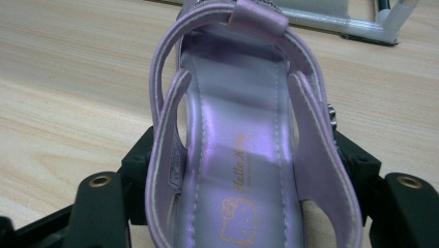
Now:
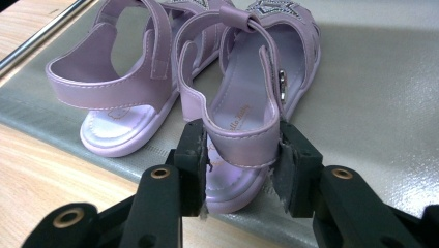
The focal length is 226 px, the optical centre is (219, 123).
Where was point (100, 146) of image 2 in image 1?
out of view
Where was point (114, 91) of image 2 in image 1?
out of view
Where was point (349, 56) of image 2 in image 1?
out of view
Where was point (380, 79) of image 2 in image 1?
out of view
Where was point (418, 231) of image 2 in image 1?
on the gripper
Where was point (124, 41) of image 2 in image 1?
out of view
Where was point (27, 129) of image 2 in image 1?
out of view
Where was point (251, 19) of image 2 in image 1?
moved
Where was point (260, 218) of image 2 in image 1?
out of view
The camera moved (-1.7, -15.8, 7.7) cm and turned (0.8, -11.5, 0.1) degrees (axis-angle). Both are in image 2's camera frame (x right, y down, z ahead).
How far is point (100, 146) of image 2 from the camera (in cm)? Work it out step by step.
Match in image 1: out of view, so can't triangulate
Estimated depth ≈ 14.5 cm
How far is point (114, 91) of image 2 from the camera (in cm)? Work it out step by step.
Match in image 1: out of view, so can't triangulate
Estimated depth ≈ 11.8 cm
